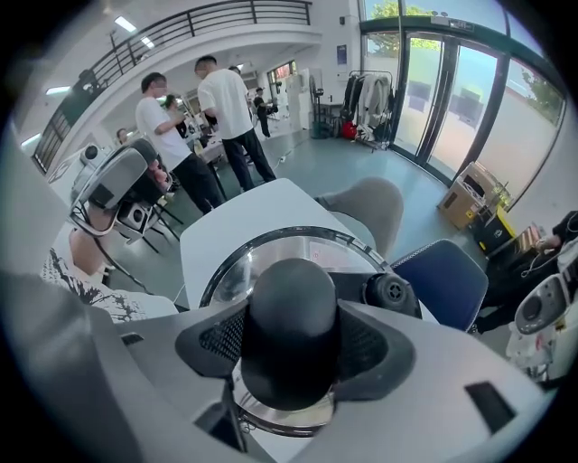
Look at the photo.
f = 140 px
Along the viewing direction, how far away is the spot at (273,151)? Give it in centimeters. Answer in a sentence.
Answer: I'd say 308.3 cm.
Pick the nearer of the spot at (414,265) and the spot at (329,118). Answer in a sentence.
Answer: The spot at (414,265) is in front.
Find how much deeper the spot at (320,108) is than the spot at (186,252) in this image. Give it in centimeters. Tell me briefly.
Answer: Close to 243.6 cm.
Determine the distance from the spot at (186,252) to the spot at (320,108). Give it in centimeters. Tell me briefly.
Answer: Just about 453.4 cm.
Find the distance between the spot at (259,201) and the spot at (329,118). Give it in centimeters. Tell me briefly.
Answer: About 409.3 cm.
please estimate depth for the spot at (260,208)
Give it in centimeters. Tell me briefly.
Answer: 64.3 cm.
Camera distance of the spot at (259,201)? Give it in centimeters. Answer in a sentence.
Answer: The camera is 67.2 cm from the spot at (259,201).
